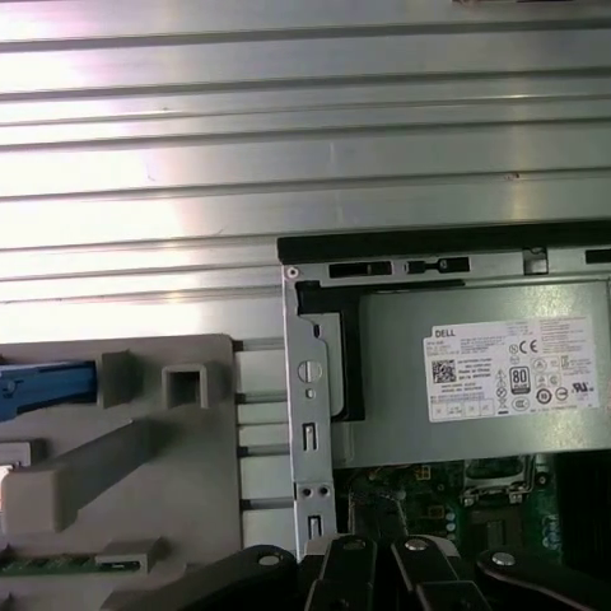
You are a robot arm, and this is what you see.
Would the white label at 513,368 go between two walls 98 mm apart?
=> yes
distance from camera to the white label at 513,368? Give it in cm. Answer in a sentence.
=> The distance between the lens and the white label at 513,368 is 22.4 cm.
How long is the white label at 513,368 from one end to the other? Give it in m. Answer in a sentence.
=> Physically, the white label at 513,368 is about 0.076 m in length.
